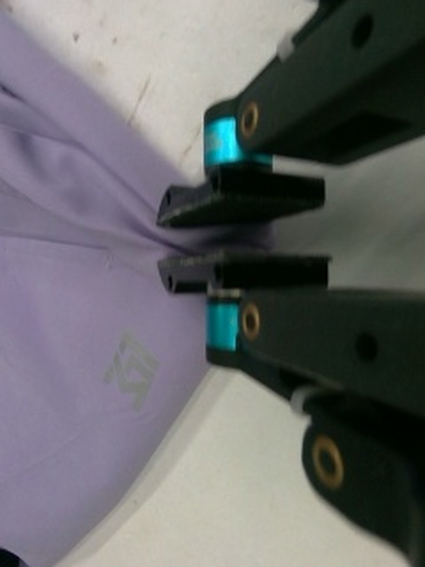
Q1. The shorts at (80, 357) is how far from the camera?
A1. ~12.8 cm

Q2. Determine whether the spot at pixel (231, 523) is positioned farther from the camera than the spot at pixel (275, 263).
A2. Yes

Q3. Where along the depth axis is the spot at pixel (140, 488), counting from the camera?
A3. ~14.7 cm

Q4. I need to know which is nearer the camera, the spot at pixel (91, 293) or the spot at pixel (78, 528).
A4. The spot at pixel (91, 293)

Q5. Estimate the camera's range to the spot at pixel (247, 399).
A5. ~11.9 cm

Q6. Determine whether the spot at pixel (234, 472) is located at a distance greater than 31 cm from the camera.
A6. No

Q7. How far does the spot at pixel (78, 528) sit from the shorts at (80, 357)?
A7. ~7.7 cm

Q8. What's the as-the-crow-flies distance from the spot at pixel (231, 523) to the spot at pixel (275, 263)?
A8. ~10.1 cm

